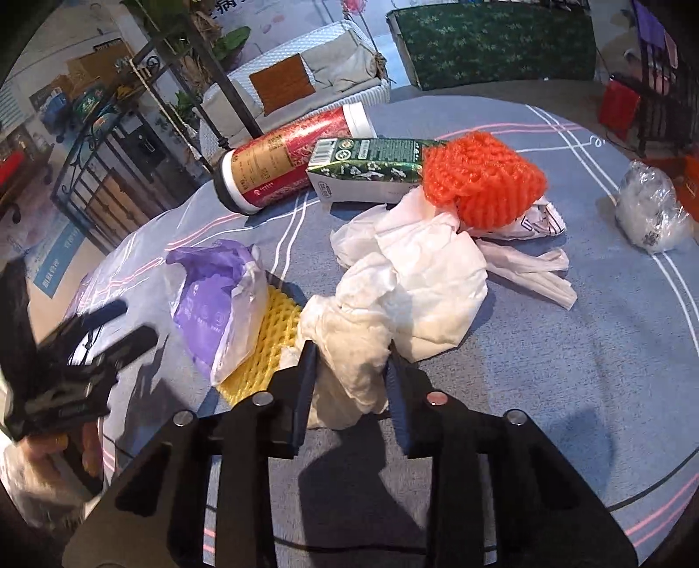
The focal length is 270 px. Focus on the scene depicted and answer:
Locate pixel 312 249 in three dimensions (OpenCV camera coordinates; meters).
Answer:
(-0.035, -0.030, 0.230)

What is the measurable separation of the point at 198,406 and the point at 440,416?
19.3 centimetres

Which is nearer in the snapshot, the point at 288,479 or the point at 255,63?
the point at 288,479

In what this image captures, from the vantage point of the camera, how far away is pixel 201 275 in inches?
7.30

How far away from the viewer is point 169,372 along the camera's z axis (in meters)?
0.210

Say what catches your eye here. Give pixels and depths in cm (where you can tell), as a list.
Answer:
- yellow foam net [267,341]
- metal rack [131,144]
- clear crumpled bag [651,210]
- orange foam net [481,179]
- crumpled white paper wad [406,284]: 13.1 cm
- flat white wrapper [533,267]: 13.0 cm

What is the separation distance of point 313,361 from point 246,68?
1.992 meters

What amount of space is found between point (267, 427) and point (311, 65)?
6.180 ft

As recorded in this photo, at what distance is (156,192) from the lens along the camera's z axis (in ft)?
3.426

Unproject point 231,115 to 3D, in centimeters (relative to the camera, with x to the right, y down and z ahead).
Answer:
(-79.7, -111.2, 139.5)

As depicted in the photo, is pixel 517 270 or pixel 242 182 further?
pixel 242 182

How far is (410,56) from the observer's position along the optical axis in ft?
4.777

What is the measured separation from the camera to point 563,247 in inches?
5.47

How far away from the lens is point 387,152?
187mm

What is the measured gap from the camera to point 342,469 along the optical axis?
117mm

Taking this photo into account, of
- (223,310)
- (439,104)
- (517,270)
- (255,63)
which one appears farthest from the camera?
(255,63)

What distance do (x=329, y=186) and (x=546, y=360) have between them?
0.652 feet

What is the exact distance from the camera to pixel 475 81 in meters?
1.517
